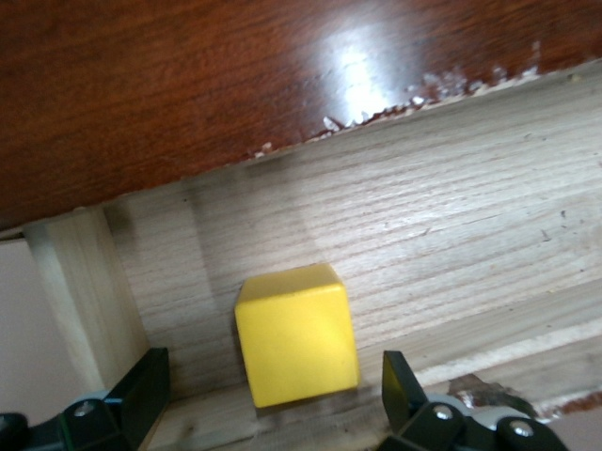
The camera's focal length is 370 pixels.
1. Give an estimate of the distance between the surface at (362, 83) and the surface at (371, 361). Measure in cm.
14.7
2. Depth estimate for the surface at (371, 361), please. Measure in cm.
19.9
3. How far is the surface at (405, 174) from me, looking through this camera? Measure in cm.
20.7
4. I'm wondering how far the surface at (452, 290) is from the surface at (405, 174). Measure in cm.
7.5
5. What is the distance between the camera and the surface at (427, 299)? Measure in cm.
21.4
